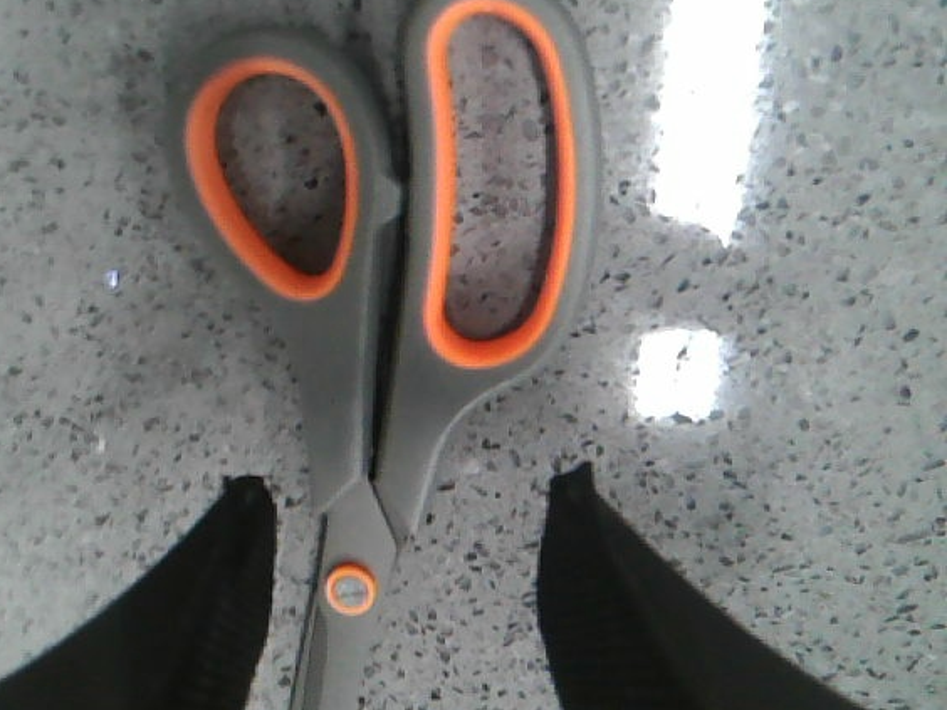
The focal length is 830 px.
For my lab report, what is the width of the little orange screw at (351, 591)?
0.011 meters
